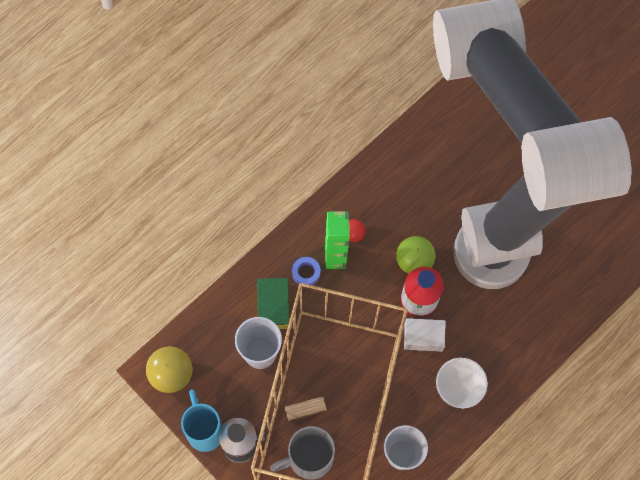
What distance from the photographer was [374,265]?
230.7cm

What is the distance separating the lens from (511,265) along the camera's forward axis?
2275 mm

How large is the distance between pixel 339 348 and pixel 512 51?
0.704 m

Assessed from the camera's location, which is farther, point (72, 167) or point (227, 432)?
point (72, 167)

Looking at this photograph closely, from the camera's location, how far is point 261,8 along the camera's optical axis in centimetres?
339.0

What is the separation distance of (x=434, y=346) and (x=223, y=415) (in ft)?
1.313

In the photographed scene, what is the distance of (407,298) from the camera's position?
7.246 ft

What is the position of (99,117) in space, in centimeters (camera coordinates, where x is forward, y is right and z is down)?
(328.2, -58.8, -32.7)

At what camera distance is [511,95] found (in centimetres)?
174.5

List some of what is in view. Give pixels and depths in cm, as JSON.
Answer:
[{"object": "cup", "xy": [258, 341], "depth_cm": 225.5}]

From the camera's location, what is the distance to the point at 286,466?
2.166 m

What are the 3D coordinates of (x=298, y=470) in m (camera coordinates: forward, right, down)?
(2.120, -0.037, 0.397)

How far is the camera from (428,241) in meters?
2.271

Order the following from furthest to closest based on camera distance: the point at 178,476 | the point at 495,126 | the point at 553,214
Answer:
the point at 178,476
the point at 495,126
the point at 553,214

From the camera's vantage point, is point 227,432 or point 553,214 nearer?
point 553,214

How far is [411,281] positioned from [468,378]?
21.6cm

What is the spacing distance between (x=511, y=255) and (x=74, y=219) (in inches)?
55.87

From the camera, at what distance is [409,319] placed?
223.4 centimetres
